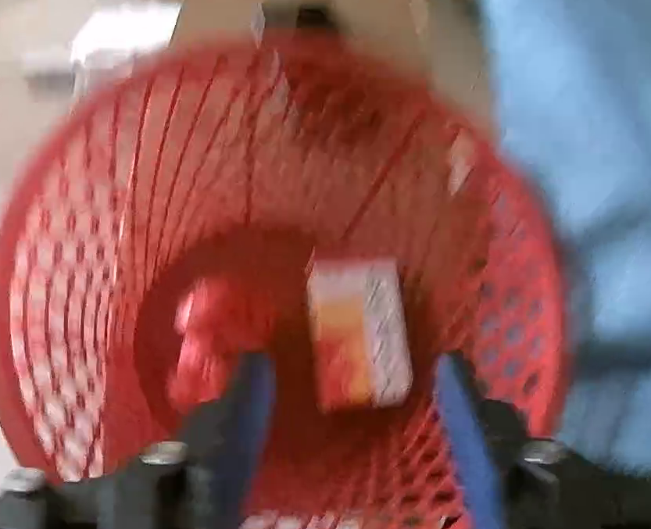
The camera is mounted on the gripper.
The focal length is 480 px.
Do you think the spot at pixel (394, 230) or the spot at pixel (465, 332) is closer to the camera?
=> the spot at pixel (465, 332)
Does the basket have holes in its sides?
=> Yes, it does.
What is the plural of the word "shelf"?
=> Shelves
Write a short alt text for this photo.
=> Gripper reaching into a red basket
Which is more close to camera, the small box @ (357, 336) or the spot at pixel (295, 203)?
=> the small box @ (357, 336)
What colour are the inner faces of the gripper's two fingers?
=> They are blue.
